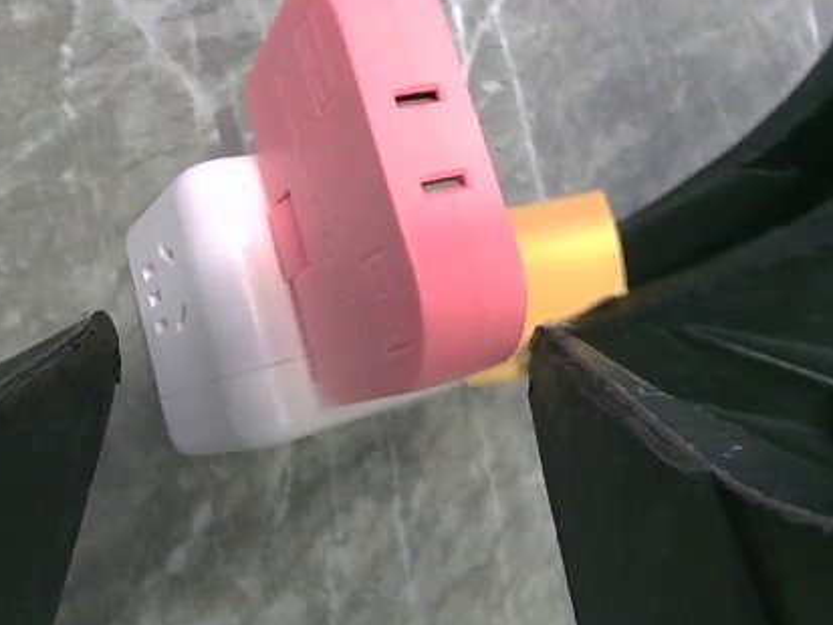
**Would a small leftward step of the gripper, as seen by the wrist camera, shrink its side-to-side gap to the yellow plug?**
no

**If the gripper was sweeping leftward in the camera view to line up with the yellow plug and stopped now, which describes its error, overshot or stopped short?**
overshot

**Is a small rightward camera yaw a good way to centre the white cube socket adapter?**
no

